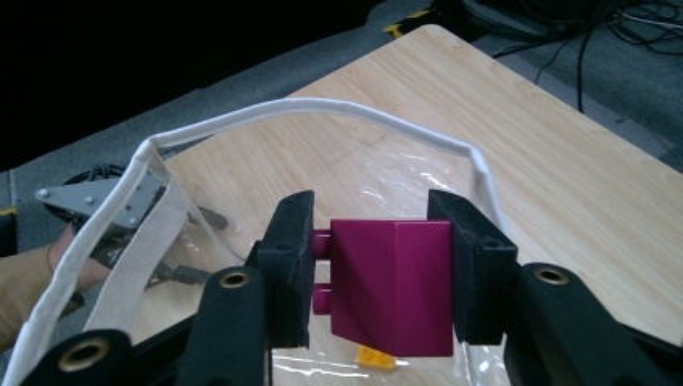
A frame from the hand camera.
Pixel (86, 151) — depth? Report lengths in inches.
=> around 56.5 in
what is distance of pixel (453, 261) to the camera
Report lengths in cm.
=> around 8.4 cm
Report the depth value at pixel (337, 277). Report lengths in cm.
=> around 9.3 cm
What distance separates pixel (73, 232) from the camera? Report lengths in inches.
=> around 12.5 in
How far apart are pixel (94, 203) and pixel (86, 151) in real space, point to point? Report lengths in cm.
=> around 144.7 cm
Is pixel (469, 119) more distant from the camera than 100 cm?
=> no
